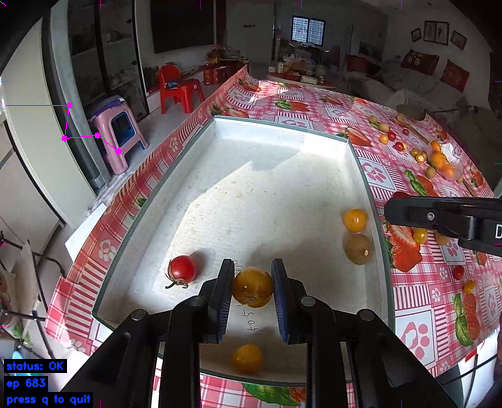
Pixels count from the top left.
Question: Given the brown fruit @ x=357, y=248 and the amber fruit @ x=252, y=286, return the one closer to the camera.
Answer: the amber fruit

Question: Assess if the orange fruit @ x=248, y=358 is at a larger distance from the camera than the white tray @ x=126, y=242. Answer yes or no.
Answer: no

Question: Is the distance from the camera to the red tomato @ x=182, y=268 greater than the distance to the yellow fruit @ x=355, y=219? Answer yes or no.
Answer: no

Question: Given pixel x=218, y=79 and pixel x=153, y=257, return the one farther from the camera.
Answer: pixel x=218, y=79

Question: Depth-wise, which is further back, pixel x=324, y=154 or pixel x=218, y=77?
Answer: pixel x=218, y=77

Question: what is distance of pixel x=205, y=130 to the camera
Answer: around 24.7 cm

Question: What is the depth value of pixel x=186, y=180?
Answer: around 21.7 cm

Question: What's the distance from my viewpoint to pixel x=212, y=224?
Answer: around 17.8 cm

